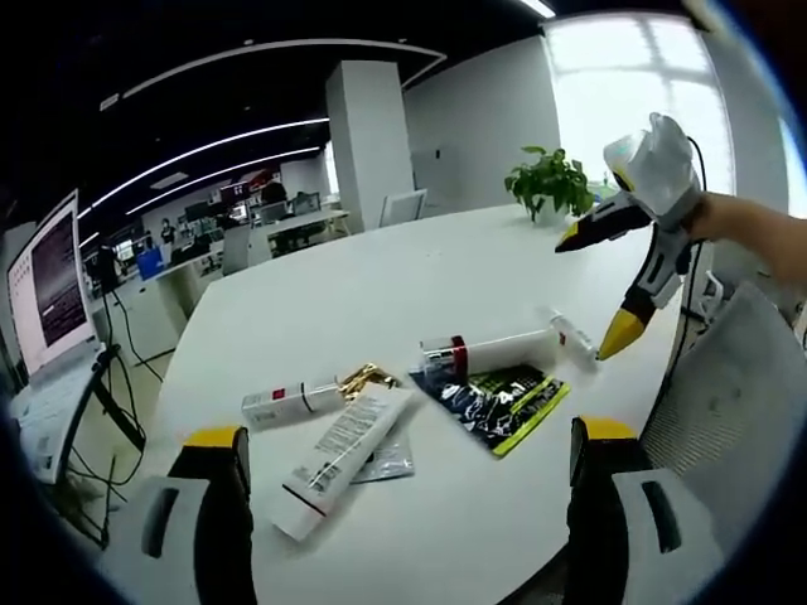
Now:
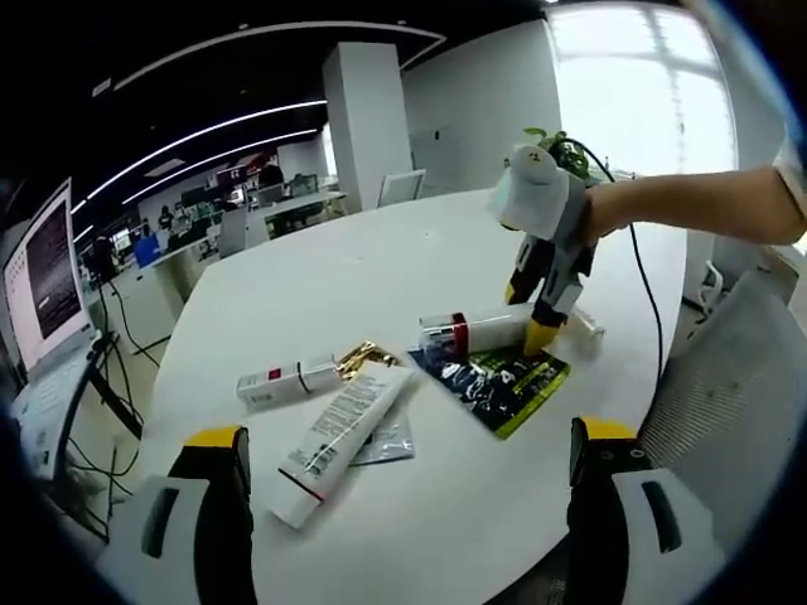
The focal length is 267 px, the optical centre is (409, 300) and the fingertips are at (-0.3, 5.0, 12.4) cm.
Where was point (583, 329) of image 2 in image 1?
[580, 348]
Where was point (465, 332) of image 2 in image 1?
[465, 354]
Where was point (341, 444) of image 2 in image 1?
[343, 462]
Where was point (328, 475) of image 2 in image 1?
[331, 492]
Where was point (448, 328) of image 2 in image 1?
[447, 351]
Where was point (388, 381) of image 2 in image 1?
[390, 402]
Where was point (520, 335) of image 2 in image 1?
[518, 357]
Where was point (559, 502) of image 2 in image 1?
[558, 510]
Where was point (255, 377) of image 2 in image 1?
[259, 396]
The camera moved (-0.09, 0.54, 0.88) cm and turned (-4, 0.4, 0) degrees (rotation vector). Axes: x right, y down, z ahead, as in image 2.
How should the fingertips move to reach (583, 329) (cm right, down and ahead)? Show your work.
Same point in image 1: (580, 348)
Lens distortion: too large to triangulate
Depth ≈ 26.3 cm
Right of the camera ≈ 20.3 cm
Down from the camera ≈ 3.4 cm
From the fingertips = (right, down, depth) − fingertips = (20.3, 3.4, 26.3) − (-0.3, 5.0, 12.4) = (20.6, -1.6, 13.9) cm
Would the fingertips close on that exact spot? no
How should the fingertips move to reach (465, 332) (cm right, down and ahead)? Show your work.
Same point in image 1: (465, 354)
Lens distortion: small
Without the rotation = (465, 354) rotated by (4, -0.4, 0) degrees = (462, 335)
Shift in x = 462 − 465 = -3 px, too small to triangulate
Depth ≈ 27.0 cm
Right of the camera = (x − centre x) × depth / focal length = (465 − 409) × 27.0 / 267 = 5.7 cm
Down from the camera = (y − centre y) × depth / focal length = (332 − 300) × 27.0 / 267 = 3.2 cm
From the fingertips = (right, down, depth) − fingertips = (5.7, 3.2, 27.0) − (-0.3, 5.0, 12.4) = (6.0, -1.8, 14.6) cm
Would the fingertips close on that exact spot? no
